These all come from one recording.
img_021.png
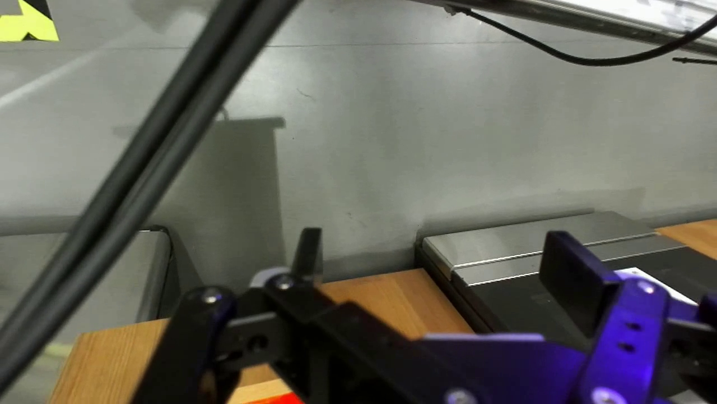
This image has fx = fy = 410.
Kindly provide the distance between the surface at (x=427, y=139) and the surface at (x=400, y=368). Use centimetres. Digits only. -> 121
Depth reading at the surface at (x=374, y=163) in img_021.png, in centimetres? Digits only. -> 123
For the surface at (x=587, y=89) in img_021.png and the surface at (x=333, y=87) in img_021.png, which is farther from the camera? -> surface at (x=587, y=89) in img_021.png
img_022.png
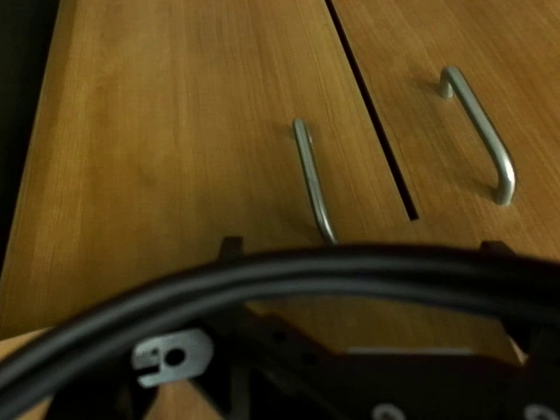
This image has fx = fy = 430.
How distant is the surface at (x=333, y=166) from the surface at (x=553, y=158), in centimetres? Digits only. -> 14
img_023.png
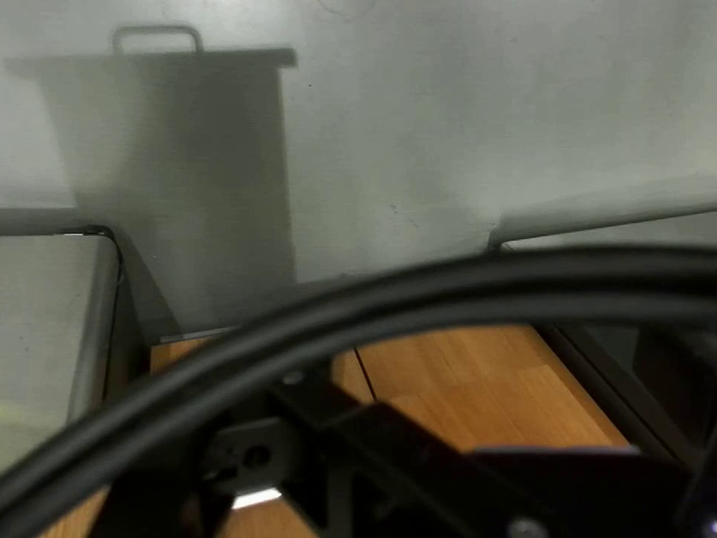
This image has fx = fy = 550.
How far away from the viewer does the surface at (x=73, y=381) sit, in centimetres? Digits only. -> 65
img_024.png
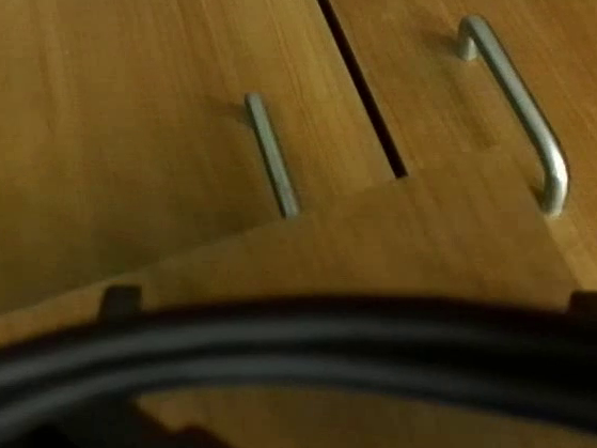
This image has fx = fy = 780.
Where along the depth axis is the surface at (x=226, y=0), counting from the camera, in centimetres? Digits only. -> 47
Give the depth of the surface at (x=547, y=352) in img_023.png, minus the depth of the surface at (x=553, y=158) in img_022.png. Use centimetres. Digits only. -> 72
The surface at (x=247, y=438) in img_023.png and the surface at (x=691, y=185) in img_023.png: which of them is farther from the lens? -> surface at (x=691, y=185) in img_023.png
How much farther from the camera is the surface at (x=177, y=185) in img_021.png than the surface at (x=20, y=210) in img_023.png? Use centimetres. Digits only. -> 16
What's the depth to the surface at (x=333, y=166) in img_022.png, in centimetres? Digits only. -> 32
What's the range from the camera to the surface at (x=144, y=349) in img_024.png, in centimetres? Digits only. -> 10
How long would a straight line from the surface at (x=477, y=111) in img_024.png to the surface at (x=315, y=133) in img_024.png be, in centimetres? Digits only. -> 8
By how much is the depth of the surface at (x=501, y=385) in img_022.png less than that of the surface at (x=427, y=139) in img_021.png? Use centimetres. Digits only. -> 116
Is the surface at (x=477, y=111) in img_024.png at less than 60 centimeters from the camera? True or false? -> True.
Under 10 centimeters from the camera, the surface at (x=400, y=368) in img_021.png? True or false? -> True.
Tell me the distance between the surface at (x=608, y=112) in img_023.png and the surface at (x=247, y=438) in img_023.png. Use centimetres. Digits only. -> 121
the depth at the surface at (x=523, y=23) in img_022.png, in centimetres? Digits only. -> 31
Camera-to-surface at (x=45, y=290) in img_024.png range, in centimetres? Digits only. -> 39
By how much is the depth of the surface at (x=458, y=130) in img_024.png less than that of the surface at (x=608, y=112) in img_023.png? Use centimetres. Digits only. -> 74
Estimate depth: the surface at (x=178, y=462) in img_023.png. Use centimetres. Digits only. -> 9
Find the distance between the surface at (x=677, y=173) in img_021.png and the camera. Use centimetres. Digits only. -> 162
